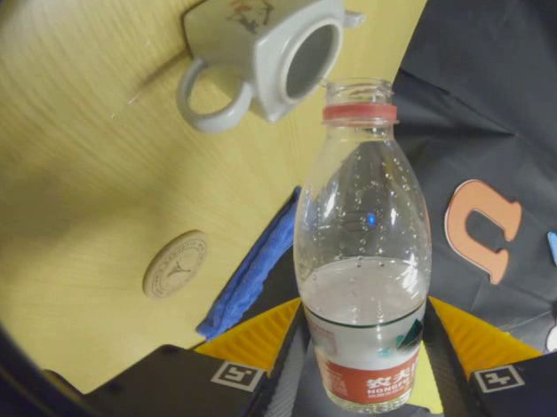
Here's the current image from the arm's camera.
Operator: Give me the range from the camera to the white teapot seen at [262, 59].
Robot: Roughly 2.9 in from the viewpoint.
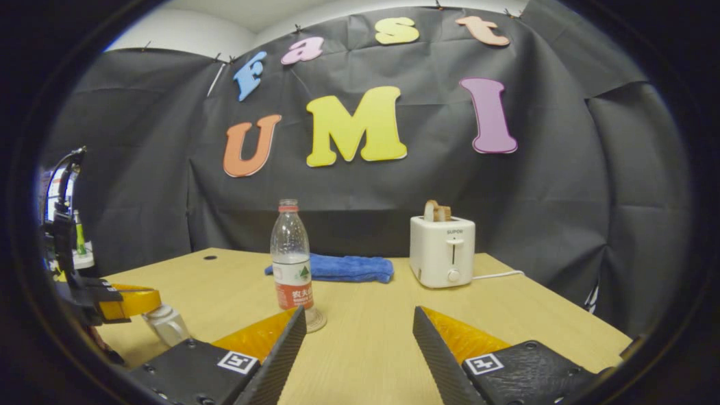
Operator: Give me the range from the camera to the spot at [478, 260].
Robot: Roughly 21.4 in from the viewpoint.
